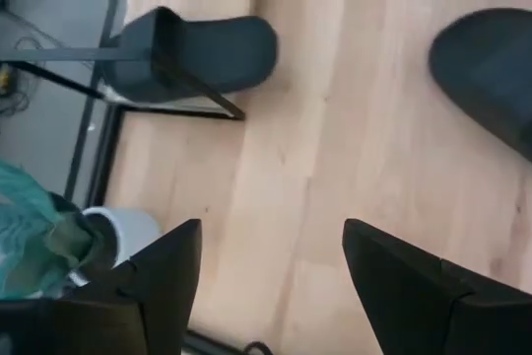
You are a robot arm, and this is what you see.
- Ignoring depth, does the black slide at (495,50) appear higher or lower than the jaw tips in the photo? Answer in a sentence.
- The black slide at (495,50) is higher in the photo.
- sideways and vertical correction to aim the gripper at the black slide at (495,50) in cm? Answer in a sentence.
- Move 20.1 centimetres to the right and 6.8 centimetres up.
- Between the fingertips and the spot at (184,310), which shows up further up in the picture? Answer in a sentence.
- In the picture, the fingertips appear further up.
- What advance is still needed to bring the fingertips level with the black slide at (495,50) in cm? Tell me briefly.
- 19.5 centimetres or so.
